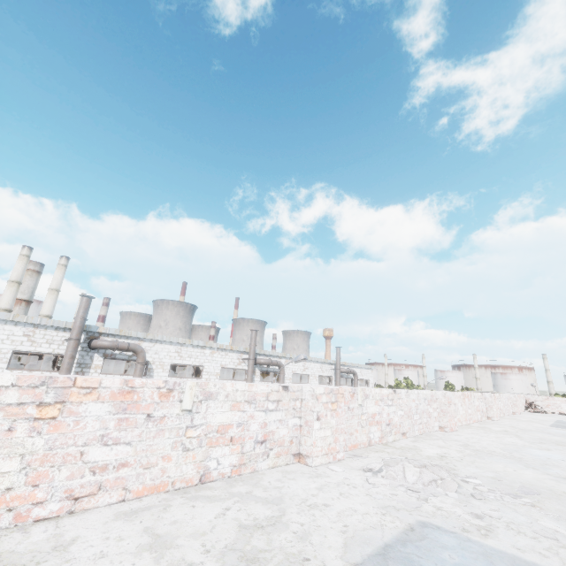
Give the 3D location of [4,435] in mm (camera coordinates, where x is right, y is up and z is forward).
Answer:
(-1587, -871, 1615)

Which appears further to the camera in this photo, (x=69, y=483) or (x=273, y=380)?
(x=273, y=380)

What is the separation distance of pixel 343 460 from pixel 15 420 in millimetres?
3125

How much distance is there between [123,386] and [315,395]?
1.99 metres

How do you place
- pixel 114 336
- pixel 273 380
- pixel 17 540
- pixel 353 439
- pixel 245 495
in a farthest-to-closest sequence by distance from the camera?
pixel 114 336 → pixel 273 380 → pixel 353 439 → pixel 245 495 → pixel 17 540

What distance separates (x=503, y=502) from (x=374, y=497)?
1.13m

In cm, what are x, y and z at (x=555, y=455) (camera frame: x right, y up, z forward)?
(432, -272, 448)

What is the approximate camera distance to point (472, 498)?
246 cm

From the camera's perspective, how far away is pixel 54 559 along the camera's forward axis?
1.35 meters

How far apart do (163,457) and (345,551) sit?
1412 mm

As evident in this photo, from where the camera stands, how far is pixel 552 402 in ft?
47.2

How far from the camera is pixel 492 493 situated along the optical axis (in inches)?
102

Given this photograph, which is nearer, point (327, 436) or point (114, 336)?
point (327, 436)

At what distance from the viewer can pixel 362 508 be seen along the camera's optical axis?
6.91 ft

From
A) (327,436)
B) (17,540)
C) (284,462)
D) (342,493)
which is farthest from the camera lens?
(327,436)

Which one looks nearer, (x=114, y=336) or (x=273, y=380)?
(x=273, y=380)

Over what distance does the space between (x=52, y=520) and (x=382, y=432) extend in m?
4.16

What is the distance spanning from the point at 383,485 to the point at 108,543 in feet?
7.17

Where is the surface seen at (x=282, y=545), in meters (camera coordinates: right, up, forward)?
(0.00, -1.47, 1.59)

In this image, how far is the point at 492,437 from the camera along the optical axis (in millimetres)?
5746

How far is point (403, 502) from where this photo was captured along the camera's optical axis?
7.43 feet

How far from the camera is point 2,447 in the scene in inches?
63.0

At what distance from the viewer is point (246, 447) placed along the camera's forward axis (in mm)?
2701
